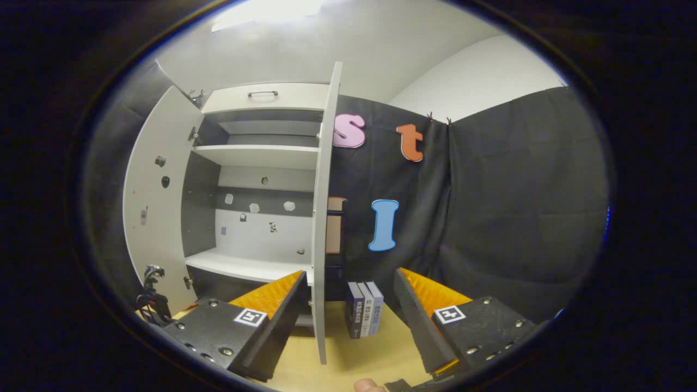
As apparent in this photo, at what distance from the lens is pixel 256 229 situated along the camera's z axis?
0.739 m

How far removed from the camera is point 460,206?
80.1 cm

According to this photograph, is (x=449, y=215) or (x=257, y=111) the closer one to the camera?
(x=257, y=111)

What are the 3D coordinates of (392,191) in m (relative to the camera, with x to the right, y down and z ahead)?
(0.234, -0.055, 0.914)

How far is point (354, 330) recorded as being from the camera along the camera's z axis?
609 mm

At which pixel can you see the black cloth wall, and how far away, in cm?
(490, 217), 62.1 cm

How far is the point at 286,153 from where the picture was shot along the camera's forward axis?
562 millimetres

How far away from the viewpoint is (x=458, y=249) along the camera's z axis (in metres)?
0.782

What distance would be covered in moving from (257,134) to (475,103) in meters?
1.442

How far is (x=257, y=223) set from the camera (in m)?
0.740

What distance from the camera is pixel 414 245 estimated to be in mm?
921

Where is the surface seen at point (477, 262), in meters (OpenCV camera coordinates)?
(0.652, 0.358, 0.650)

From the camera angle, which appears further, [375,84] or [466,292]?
[375,84]

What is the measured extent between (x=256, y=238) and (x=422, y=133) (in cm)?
114.0

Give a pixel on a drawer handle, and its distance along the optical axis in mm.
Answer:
(263, 93), 475 mm

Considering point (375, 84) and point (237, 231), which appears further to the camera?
point (375, 84)

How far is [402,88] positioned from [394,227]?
207.7 centimetres

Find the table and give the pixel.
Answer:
(348, 354)

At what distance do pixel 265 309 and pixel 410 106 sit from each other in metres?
2.097

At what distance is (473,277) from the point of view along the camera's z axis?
0.645 m
